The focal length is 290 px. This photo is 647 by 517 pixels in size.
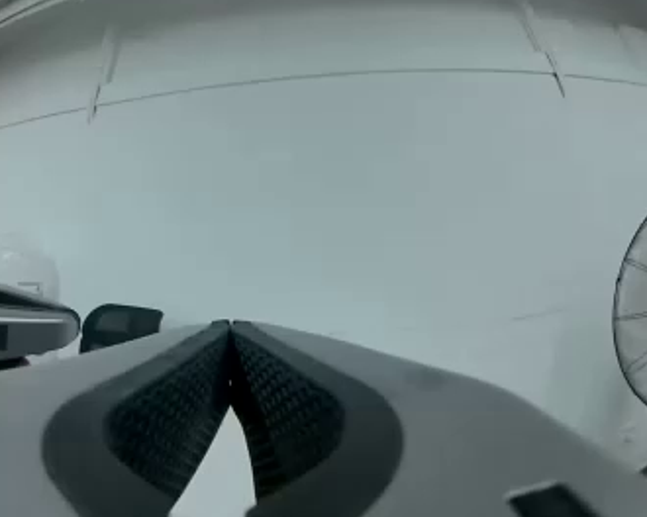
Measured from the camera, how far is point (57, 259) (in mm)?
1092

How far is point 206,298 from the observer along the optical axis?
3.690 ft

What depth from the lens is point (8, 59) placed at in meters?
1.123

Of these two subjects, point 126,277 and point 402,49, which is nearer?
point 126,277

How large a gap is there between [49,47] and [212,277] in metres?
2.124

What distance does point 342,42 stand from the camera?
1.218 meters

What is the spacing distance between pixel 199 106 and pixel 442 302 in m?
1.328

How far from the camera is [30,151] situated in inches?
43.52

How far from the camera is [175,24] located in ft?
3.910

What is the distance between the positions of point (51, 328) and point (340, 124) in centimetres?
123.6

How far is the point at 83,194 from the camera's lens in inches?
43.84

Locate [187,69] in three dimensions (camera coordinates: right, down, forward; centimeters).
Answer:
(-65.2, -95.1, 117.8)

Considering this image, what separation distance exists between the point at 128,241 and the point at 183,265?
0.295 metres

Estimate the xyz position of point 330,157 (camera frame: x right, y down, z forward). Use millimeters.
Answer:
(40, -403, 1176)

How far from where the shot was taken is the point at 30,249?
0.960 metres

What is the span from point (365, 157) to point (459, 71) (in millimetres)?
661

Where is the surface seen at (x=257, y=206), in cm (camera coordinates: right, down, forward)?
(-25.6, -20.3, 115.1)

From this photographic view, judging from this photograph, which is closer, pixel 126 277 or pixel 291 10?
pixel 126 277

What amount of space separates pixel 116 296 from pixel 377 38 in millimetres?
1734

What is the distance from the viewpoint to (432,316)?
1.157 m
